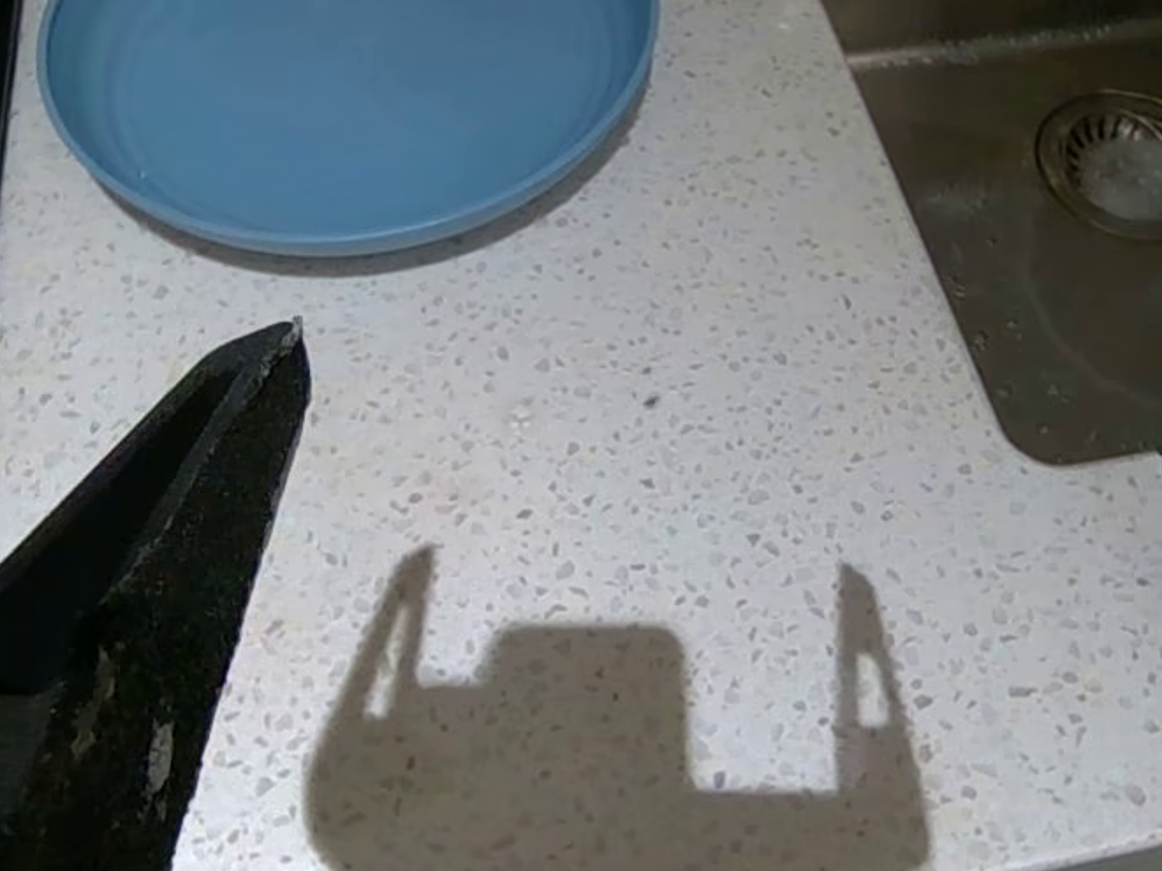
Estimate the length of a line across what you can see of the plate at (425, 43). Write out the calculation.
Actual size ≈ 19.7 cm
Edge pixels: (39, 43), (654, 43)
Size in the image = 654 − 39 = 615 px
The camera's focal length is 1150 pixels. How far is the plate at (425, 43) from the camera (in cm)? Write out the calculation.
Distance = focal length × actual size / size in the image = 1150 × 19.7 / 615 = 36.8 cm
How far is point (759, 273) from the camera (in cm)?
35.6
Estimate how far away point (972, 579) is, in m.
0.304
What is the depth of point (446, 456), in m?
0.320
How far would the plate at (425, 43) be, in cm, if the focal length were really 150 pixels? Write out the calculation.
Distance = focal length × actual size / size in the image = 150 × 19.7 / 615 = 4.8 cm
